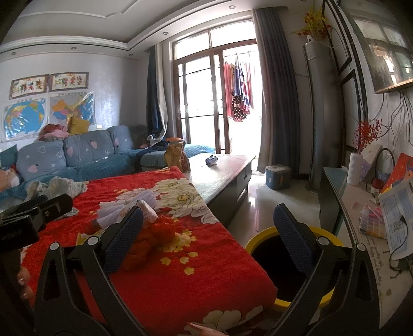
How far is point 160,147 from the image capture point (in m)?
2.409

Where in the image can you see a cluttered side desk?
[373, 249]

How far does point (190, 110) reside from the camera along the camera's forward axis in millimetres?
2892

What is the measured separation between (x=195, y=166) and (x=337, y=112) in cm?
168.9

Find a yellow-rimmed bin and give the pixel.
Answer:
(284, 248)

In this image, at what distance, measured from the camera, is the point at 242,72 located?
2579mm

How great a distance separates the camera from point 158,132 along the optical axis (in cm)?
279.4

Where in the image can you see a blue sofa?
[77,160]

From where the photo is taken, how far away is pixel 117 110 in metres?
2.893

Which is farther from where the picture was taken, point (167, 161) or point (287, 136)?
point (287, 136)

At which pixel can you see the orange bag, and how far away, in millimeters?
(152, 237), 267 millimeters

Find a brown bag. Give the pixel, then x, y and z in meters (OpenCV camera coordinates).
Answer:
(176, 155), at (-0.238, -0.070, 1.229)

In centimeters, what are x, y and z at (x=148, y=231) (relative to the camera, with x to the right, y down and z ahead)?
(-11.0, 12.9, 27.4)

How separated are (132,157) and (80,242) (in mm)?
2241

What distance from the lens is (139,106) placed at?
3306 mm

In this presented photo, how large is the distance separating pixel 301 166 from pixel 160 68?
3016mm

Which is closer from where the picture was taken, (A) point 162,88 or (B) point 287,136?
(B) point 287,136

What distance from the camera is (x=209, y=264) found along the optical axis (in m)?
0.228

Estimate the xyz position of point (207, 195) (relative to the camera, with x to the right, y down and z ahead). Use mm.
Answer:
(4, 169, 851)

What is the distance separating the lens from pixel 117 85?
2.767 m

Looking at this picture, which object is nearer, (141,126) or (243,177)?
(243,177)

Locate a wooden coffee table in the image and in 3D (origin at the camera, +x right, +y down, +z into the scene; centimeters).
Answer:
(222, 171), at (12.8, 5.3, 128.7)

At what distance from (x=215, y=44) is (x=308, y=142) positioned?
2.256 m
